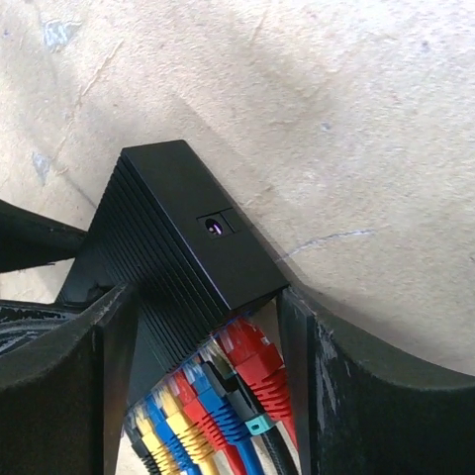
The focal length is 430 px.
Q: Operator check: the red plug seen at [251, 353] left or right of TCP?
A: The red plug seen at [251, 353]? right.
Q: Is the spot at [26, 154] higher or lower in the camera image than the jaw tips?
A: In the camera image, the spot at [26, 154] appears higher than the jaw tips.
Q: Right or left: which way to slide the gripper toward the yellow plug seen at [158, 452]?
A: Left.
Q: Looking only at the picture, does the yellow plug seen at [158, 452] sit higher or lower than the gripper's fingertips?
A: The yellow plug seen at [158, 452] is lower in the picture.
